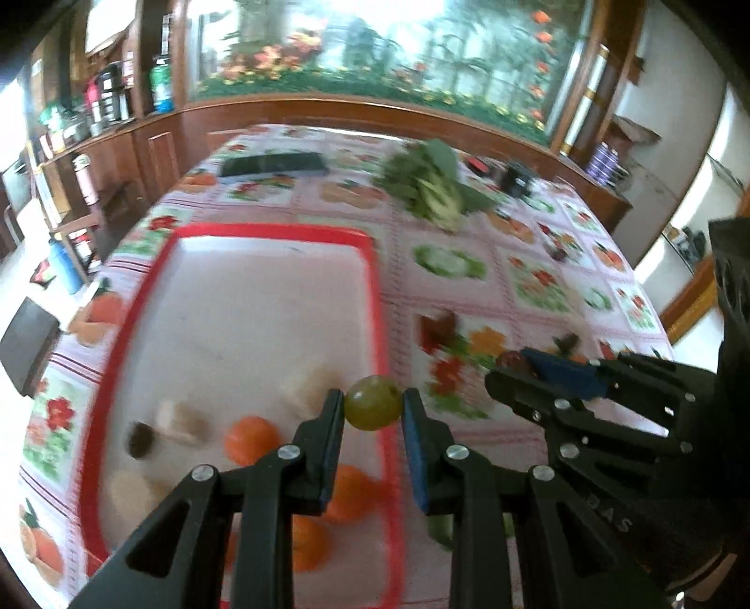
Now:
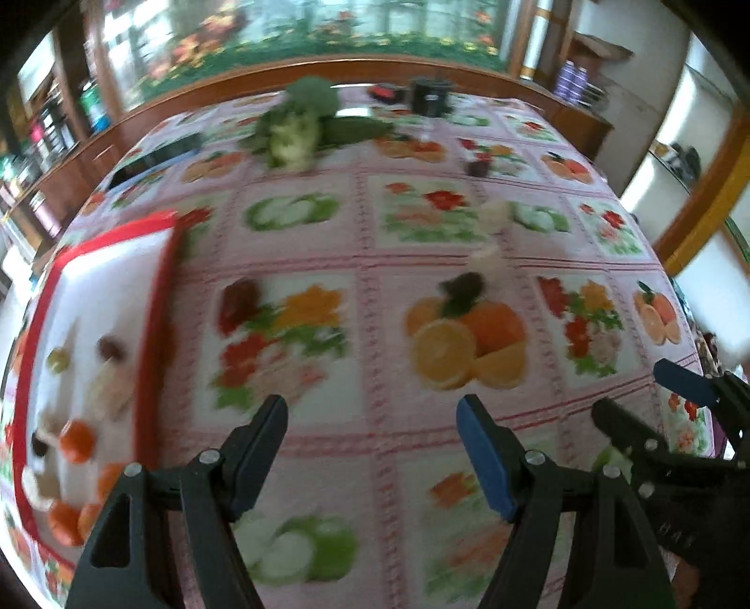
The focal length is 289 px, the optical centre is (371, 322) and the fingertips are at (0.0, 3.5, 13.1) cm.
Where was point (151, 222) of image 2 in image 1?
[337, 234]
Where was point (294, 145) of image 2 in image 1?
[447, 206]
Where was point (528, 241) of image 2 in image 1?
[591, 315]
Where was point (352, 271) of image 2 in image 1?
[506, 321]
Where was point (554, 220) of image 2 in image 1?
[603, 300]
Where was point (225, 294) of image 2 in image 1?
[422, 321]
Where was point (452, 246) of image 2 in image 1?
[556, 314]
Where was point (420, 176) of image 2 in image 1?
[525, 254]
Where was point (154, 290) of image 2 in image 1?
[369, 302]
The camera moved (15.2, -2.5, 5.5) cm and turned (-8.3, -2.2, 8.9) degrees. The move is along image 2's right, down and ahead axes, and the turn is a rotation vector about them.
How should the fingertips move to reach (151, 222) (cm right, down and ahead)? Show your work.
Same point in image 1: (337, 234)
Lens distortion: too large to triangulate
Estimated depth ~ 18.9 cm
Right of the camera ~ -19.5 cm
Down from the camera ~ -8.9 cm
Offset = (right, down, depth) - fingertips = (-19.5, -8.9, 18.9) - (0.0, 3.5, 13.1) = (-19.5, -12.4, 5.8) cm
Is that point where the fingertips would close? no
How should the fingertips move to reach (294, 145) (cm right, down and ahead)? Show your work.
Same point in image 1: (447, 206)
Lens distortion: too large to triangulate
Estimated depth ~ 23.6 cm
Right of the camera ~ -7.5 cm
Down from the camera ~ -17.3 cm
Offset = (right, down, depth) - fingertips = (-7.5, -17.3, 23.6) - (0.0, 3.5, 13.1) = (-7.5, -20.8, 10.5) cm
Is that point where the fingertips would close? no
